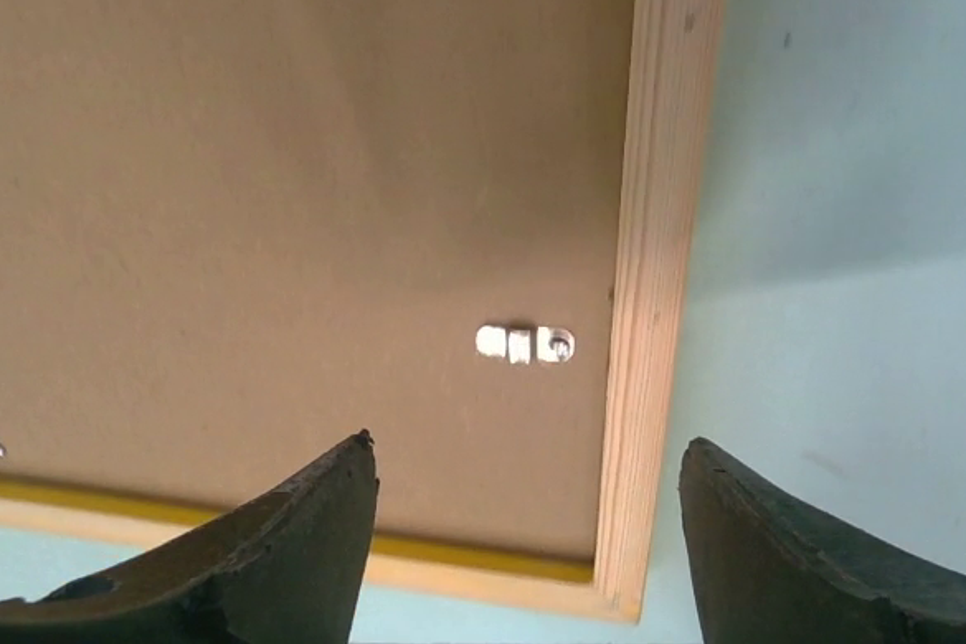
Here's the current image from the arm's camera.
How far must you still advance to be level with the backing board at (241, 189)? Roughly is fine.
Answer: 7 cm
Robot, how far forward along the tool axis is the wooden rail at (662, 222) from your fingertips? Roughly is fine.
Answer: 5 cm
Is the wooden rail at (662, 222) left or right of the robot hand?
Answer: right
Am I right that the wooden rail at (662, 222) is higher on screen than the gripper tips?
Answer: yes
